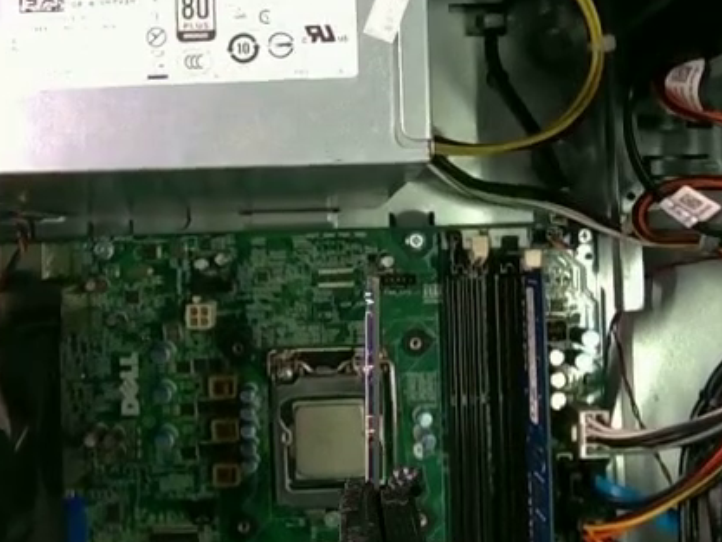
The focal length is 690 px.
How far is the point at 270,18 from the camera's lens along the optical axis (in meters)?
0.149

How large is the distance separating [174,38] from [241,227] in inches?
5.98

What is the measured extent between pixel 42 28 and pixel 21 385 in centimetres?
12.7

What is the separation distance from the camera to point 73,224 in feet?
0.958

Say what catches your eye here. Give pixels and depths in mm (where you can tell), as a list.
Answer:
- grey power-supply box (132, 11): 147 mm
- ram (373, 392)
- processor socket (324, 447): 288 mm

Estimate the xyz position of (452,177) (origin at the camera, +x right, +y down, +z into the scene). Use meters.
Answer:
(0.038, -0.039, 0.286)

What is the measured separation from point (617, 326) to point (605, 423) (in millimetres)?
50

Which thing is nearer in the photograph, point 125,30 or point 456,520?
point 125,30

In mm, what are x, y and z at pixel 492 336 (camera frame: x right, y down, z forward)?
(55, 27, 292)

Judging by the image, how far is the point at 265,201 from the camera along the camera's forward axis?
0.255 metres

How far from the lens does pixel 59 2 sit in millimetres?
146

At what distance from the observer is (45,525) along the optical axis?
0.232m

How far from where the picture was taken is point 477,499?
29.5 centimetres

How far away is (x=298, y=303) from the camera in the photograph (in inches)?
11.52

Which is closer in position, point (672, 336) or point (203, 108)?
point (203, 108)

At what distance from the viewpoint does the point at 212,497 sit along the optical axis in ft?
0.957

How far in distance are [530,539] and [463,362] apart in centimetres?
7.8

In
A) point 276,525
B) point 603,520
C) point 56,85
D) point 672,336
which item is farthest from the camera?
point 672,336
